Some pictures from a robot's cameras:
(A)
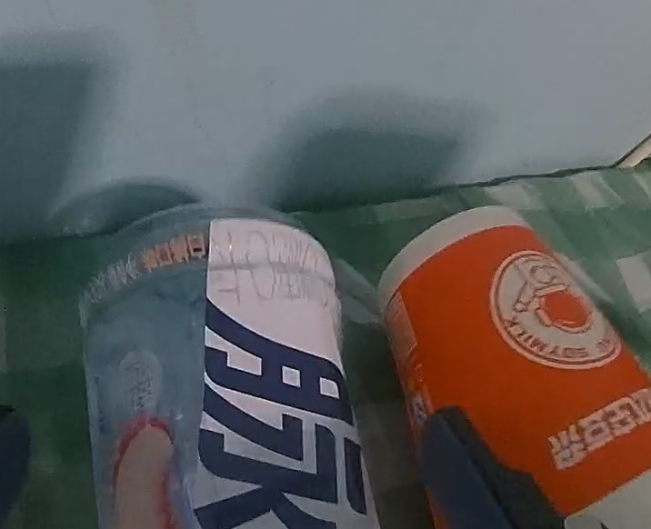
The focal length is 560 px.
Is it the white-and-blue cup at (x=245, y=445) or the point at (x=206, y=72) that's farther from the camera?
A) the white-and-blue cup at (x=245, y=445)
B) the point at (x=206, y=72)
B
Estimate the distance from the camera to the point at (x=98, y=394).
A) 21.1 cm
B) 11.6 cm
B
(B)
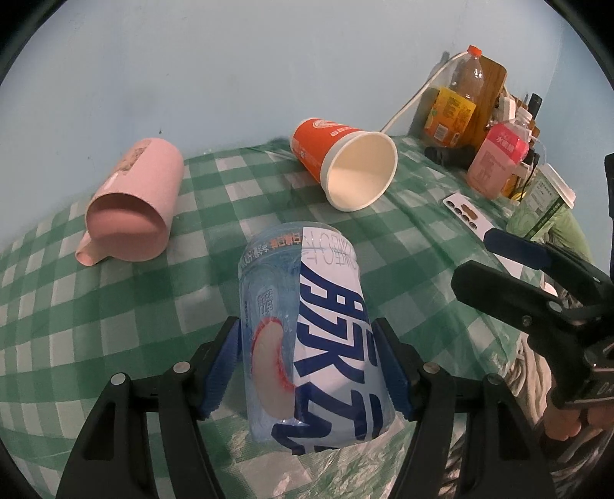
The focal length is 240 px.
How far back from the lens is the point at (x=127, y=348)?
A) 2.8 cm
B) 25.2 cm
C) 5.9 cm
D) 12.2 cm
D
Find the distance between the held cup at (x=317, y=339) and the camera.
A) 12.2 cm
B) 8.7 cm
B
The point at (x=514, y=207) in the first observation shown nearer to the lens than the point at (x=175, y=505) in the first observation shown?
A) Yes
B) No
B
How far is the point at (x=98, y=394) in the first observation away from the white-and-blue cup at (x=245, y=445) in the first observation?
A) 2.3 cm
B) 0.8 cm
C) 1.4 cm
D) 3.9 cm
D
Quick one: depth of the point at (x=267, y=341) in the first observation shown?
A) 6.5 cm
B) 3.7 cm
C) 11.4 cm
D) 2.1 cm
C
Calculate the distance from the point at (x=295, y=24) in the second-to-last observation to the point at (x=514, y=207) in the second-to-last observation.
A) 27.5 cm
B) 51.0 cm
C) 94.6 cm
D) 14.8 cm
D
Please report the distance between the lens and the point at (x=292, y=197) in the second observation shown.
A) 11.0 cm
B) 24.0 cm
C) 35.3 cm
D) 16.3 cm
B
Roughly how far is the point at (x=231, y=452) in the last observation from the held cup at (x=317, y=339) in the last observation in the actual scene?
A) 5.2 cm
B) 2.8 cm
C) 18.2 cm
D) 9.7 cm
D
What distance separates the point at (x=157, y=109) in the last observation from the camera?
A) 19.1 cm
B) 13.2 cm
A
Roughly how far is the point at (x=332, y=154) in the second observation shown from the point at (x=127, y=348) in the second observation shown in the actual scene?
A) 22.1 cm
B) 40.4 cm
A
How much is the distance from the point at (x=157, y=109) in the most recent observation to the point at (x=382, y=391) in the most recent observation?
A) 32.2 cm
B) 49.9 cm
A
